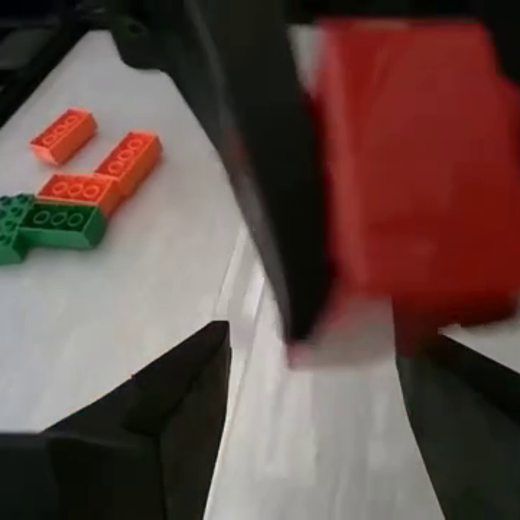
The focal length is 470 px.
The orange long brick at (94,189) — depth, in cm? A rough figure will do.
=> roughly 40 cm
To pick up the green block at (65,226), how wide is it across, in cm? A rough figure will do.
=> roughly 4 cm
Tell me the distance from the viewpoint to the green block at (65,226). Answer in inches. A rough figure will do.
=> roughly 15 in
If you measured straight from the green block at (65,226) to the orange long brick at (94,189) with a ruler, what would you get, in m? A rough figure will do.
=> roughly 0.04 m
